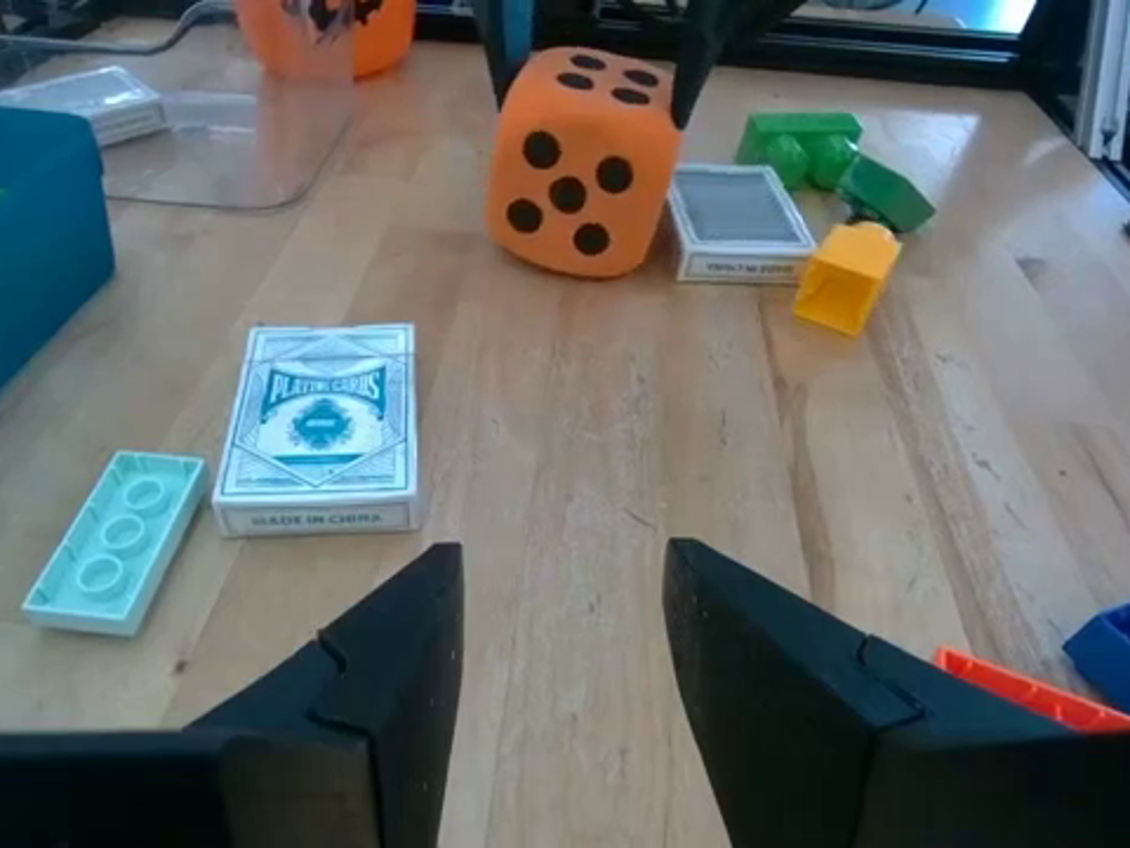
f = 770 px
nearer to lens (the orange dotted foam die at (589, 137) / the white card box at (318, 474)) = the white card box
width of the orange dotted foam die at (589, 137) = 0.077 m
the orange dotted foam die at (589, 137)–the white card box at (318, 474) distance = 0.182 m
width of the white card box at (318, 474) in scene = 0.064 m
